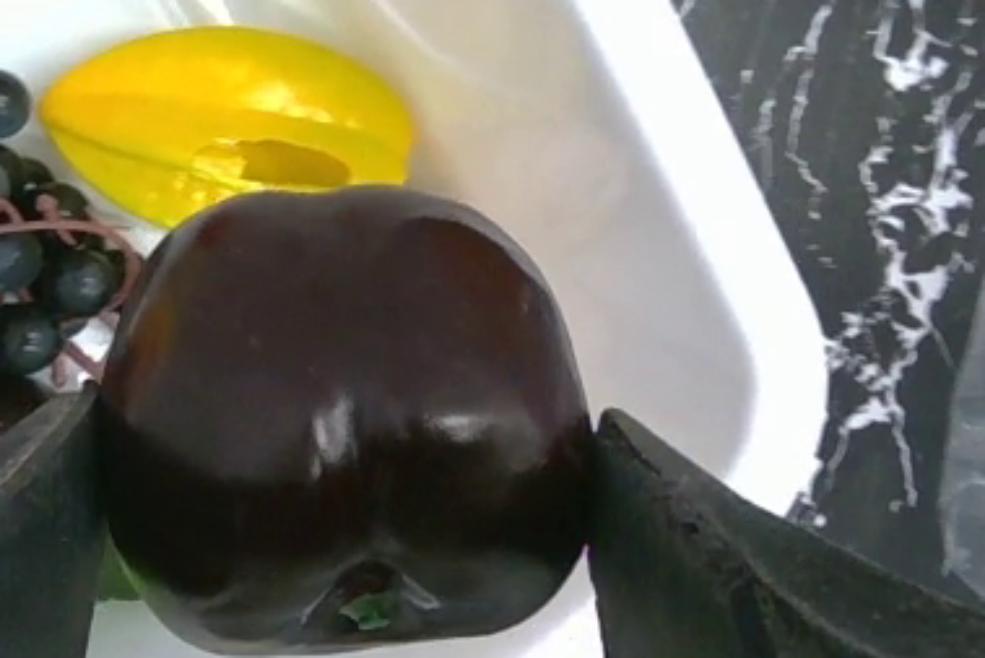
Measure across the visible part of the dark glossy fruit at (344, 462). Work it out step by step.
Physical span ≈ 5.5 cm
Edge pixels: (327, 194), (356, 648)
Span in pixels = √((356 − 327)² + (648 − 194)²) = 455 px
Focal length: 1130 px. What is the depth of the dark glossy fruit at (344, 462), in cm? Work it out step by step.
Distance = focal length × physical span ÷ span in pixels = 1130 × 5.5 ÷ 455 = 13.7 cm
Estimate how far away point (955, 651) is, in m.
0.07
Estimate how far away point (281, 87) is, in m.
0.28
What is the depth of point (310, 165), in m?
0.29
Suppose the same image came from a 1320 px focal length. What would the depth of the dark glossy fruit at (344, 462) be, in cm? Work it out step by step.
Distance = focal length × physical span ÷ span in pixels = 1320 × 5.5 ÷ 455 = 16.0 cm
